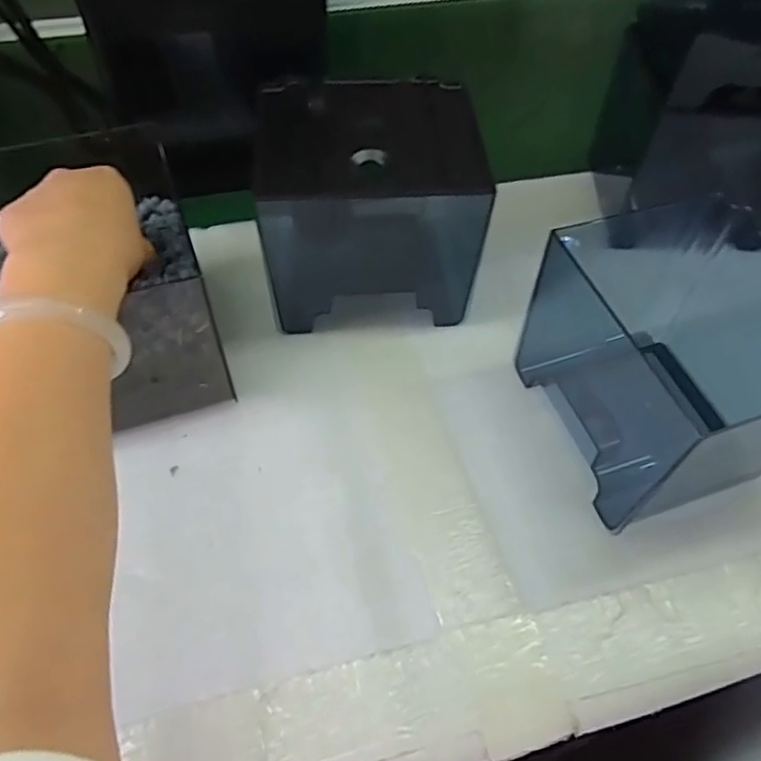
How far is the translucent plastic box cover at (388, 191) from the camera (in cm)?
48.8
